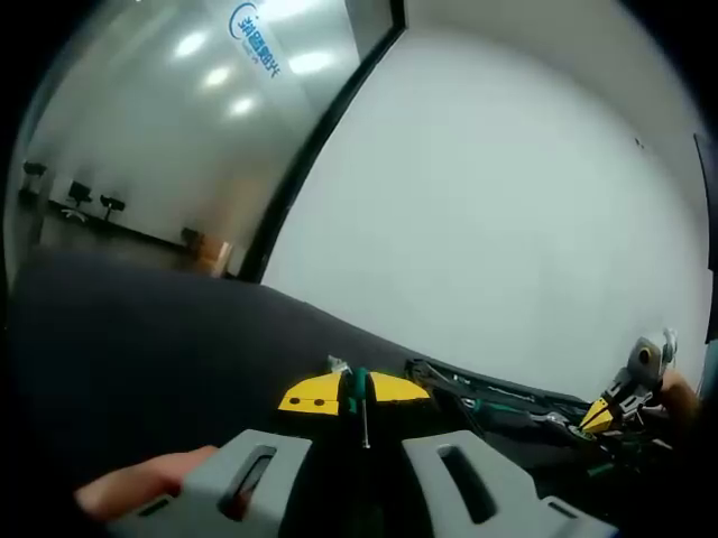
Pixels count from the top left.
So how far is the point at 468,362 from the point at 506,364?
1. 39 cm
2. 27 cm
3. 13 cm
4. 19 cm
3
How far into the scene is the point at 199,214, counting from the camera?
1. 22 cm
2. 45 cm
2
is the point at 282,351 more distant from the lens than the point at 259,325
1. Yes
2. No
2
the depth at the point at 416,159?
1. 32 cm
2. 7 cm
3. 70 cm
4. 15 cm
3
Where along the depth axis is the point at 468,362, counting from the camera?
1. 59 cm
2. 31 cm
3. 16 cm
1
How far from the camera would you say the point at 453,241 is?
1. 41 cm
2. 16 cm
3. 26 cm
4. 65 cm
4
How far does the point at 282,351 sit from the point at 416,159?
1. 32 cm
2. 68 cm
2
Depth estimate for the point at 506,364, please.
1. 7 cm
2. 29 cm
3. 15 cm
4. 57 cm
4
